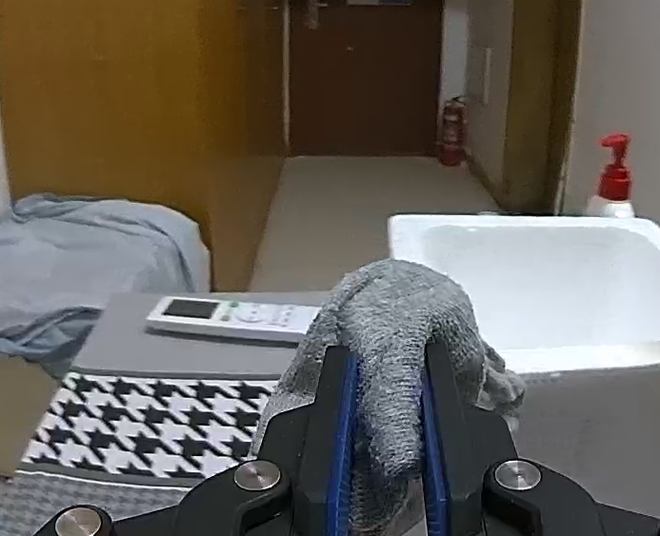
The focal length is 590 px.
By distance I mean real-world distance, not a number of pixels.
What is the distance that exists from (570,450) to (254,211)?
2257mm

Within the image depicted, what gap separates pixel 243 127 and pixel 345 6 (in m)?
1.970

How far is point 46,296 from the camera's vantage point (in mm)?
1102

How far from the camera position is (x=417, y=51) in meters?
3.716

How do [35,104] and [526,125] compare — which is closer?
[35,104]

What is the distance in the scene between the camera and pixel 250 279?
2297 millimetres

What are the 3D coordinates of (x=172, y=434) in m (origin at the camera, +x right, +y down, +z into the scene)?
(-0.118, 0.125, 0.416)

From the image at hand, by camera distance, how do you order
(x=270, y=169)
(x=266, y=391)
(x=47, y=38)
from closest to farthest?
1. (x=266, y=391)
2. (x=47, y=38)
3. (x=270, y=169)

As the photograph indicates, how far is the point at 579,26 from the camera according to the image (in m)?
1.946

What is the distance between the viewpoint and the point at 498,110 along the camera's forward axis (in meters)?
3.033

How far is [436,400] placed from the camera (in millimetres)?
98

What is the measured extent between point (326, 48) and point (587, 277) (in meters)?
3.661

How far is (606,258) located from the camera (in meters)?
0.353

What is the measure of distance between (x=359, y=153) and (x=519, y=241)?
3753mm

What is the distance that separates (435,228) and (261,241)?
2367 mm

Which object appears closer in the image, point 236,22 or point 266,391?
point 266,391

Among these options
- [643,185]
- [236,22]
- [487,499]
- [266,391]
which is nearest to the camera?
[487,499]

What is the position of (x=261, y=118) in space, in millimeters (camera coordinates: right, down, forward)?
(-313, -662, 2556)

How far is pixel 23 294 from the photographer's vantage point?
1.105 m

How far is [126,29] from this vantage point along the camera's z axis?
1298mm

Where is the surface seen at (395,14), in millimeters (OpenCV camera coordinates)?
(418, -1672, 3613)

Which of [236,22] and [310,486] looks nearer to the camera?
[310,486]

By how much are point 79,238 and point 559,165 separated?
194.8 cm
